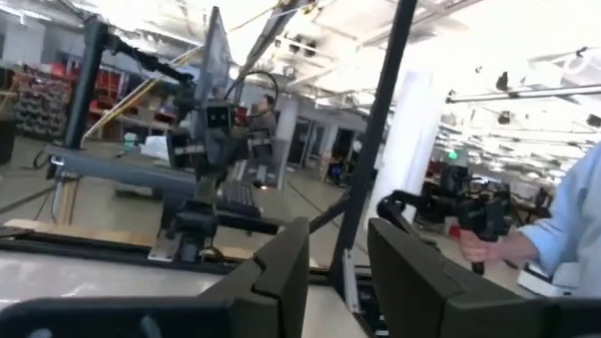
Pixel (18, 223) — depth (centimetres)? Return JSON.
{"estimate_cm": 82.2}
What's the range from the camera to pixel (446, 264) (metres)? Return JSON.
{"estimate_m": 0.070}
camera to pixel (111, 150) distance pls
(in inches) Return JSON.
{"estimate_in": 49.1}
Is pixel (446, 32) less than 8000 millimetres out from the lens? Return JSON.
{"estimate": true}
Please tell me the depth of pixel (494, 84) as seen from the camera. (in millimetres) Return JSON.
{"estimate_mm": 5059}
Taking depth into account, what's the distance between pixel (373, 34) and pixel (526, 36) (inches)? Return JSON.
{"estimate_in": 84.4}
